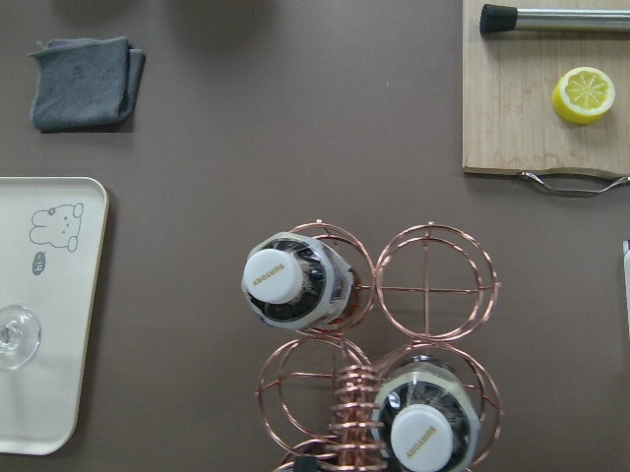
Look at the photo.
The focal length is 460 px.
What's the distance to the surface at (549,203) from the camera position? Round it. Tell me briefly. 20 inches or so.
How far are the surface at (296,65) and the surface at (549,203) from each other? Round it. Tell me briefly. Looks like 13 inches.
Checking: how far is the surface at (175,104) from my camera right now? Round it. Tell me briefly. 23 inches.
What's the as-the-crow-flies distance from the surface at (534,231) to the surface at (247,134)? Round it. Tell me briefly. Roughly 14 inches in a straight line.
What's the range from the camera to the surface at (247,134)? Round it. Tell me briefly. Somewhere near 22 inches.
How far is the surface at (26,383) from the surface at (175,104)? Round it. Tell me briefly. Approximately 14 inches.
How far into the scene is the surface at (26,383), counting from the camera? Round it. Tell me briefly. 20 inches or so.
